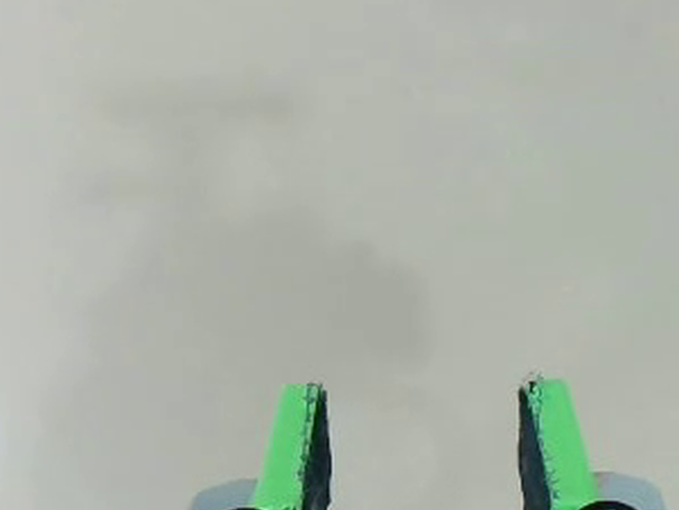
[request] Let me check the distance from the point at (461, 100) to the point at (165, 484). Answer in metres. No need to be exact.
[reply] 0.22 m
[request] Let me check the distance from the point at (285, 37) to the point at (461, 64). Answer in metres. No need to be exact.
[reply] 0.07 m
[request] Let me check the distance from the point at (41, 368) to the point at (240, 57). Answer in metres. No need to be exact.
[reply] 0.17 m
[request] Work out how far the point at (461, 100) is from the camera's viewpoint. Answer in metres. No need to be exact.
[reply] 0.33 m
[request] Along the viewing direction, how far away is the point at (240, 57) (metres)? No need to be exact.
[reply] 0.33 m
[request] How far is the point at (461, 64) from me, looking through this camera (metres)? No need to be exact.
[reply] 0.33 m
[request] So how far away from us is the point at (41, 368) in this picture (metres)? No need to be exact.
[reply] 0.37 m
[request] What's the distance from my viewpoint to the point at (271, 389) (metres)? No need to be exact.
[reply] 0.36 m
